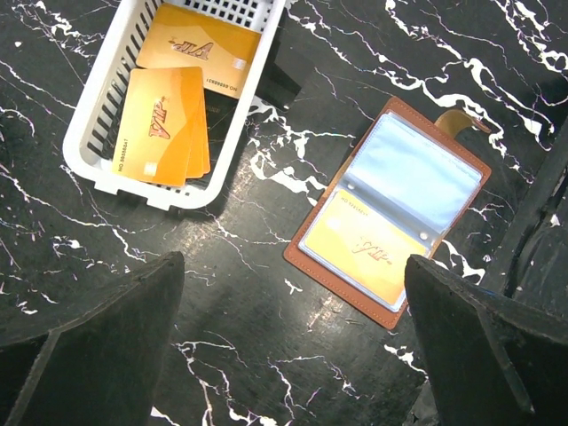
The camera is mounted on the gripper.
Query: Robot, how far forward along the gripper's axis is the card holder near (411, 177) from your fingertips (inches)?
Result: ~5.4 in
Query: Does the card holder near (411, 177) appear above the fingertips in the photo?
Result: yes
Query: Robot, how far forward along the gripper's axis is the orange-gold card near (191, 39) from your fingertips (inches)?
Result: ~8.6 in
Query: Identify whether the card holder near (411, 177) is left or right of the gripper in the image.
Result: right
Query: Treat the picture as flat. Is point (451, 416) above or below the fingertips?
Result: below
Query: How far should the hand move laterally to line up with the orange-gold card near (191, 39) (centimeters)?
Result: left by 8.3 cm
